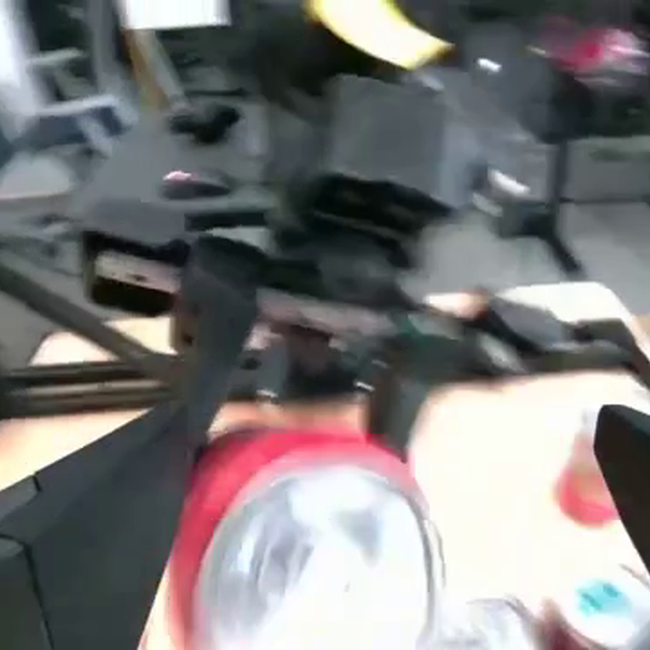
Query: L/R offset to the can at (605, 611) from the tips? Tell me briefly.
Result: 4.1 inches right, more or less.
Query: How far forward must the end effector still travel before its fingertips draw even with the can at (605, 611)? Tell me briefly.
Result: 4.3 inches more.
